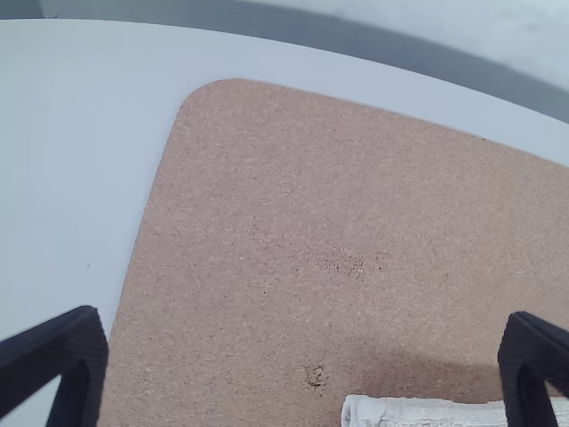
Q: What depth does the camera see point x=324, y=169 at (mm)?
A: approximately 316 mm
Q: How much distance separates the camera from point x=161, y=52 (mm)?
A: approximately 341 mm
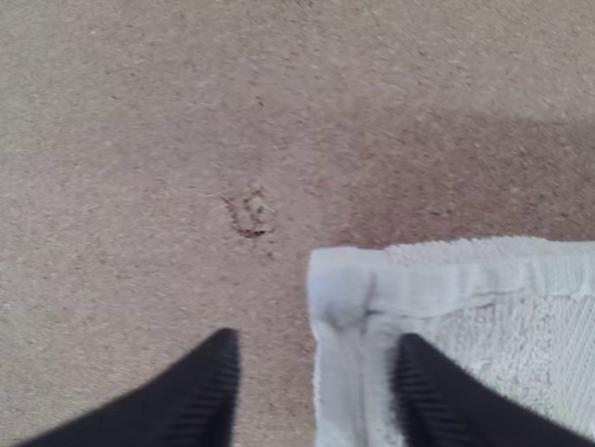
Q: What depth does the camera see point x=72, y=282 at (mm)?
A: approximately 145 mm
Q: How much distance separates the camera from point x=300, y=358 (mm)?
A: approximately 143 mm
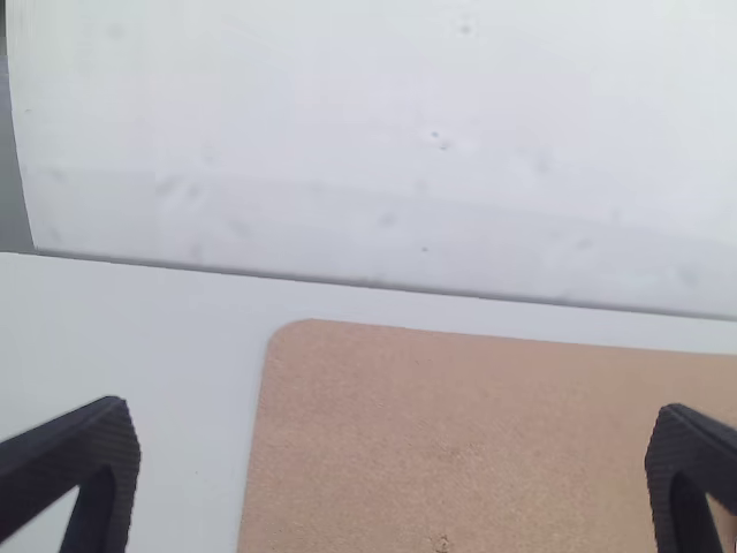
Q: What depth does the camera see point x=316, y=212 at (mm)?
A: approximately 797 mm
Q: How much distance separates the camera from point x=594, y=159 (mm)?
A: approximately 746 mm
